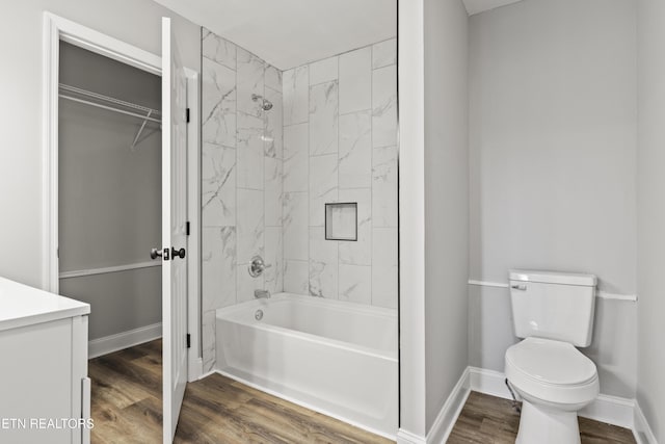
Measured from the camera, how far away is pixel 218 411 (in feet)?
6.90

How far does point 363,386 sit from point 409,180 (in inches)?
44.8

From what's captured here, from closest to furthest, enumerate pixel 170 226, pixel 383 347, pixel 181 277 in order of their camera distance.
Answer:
pixel 170 226 → pixel 181 277 → pixel 383 347

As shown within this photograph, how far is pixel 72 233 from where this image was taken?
112 inches

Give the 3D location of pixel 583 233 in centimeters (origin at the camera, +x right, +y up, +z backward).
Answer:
(147, -7, -209)

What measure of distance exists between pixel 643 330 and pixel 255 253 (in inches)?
99.4

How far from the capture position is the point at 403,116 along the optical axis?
1688mm

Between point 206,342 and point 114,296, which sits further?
point 114,296

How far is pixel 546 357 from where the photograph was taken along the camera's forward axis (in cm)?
180

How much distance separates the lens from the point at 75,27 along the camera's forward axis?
6.07 feet

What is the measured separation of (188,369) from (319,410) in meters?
1.00

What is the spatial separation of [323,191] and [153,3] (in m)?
1.72

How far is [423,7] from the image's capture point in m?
1.62

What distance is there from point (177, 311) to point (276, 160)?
5.28ft

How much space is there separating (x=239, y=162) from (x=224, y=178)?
197 mm

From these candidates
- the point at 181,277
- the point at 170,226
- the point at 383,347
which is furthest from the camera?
the point at 383,347

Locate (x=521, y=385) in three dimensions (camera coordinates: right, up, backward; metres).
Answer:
(0.87, -0.76, -1.66)

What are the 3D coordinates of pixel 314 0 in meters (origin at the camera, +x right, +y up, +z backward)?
(-0.11, 1.38, -2.23)

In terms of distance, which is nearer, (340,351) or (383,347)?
(340,351)

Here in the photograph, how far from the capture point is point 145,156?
3.34m

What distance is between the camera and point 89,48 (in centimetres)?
196

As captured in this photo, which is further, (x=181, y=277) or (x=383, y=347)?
(x=383, y=347)

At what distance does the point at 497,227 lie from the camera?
2.35m
